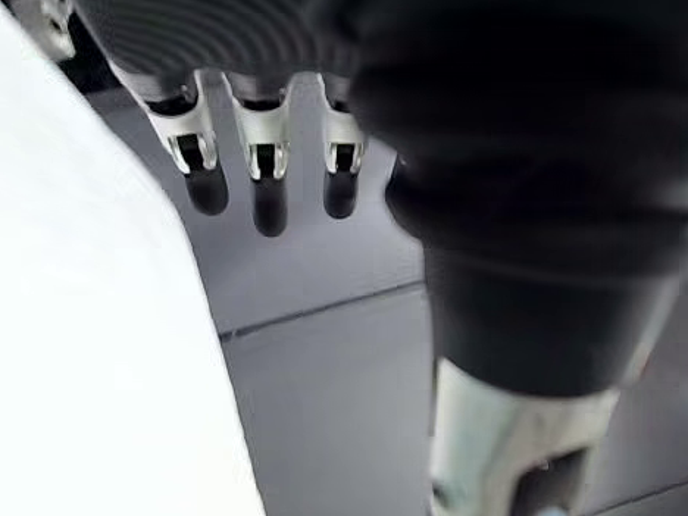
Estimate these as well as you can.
**Question:** distance from camera to the spot at pixel (418,178)? (in meters)
**Answer:** That's 0.069 meters.

**Question:** Checking: how far is the spot at pixel (599,491) from my camera right now? (in meters)
**Answer:** 1.431 meters, roughly.

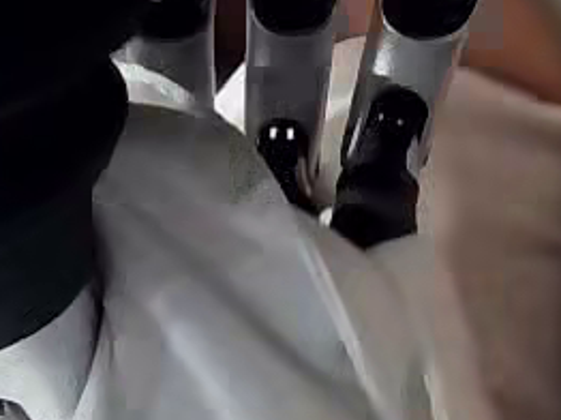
**Question:** distance from camera to the spot at pixel (39,226)? (in meters)
**Answer:** That's 0.079 meters.

**Question:** Checking: how far is the spot at pixel (67,260) from my camera right now? (in meters)
**Answer:** 0.093 meters, roughly.

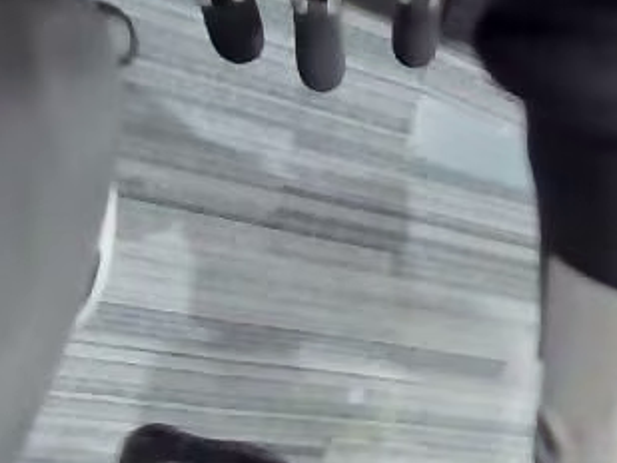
**Question:** distance from camera to the spot at pixel (36,88)? (in meters)
**Answer:** That's 0.144 meters.

**Question:** Checking: how far is the spot at pixel (328,192) from my camera right now? (in meters)
**Answer:** 0.593 meters, roughly.

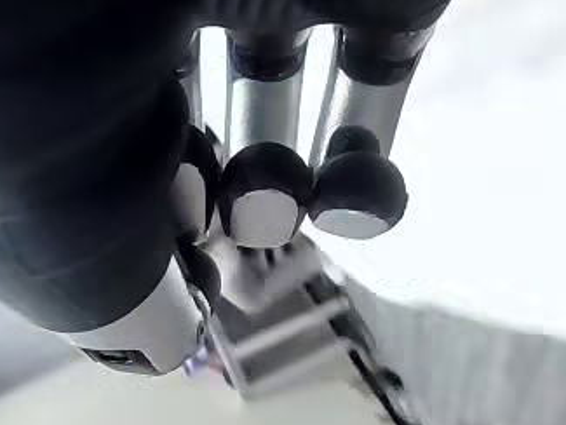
**Question:** distance from camera to the spot at pixel (392,124)? (in meters)
**Answer:** That's 0.142 meters.

**Question:** Checking: how far is the spot at pixel (281,209) from my camera right now? (in meters)
**Answer:** 0.121 meters, roughly.

